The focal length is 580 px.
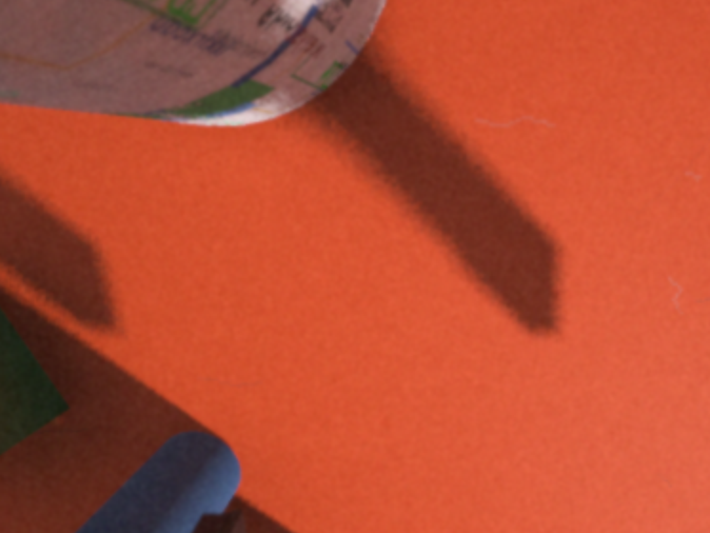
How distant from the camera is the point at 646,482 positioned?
13.2 cm

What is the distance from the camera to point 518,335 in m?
0.131

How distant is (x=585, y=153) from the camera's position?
12.1cm

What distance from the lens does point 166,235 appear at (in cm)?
14.0

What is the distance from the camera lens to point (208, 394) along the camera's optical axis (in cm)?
14.7

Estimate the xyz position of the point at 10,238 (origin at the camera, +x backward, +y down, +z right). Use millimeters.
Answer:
(-147, -5, -77)

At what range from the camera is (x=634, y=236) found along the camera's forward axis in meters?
0.122

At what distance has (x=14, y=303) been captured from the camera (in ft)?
0.492

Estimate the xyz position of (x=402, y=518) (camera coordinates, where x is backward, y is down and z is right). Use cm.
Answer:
(-14.5, 6.6, 1.3)

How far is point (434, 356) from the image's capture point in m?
0.135

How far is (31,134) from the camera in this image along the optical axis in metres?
0.141
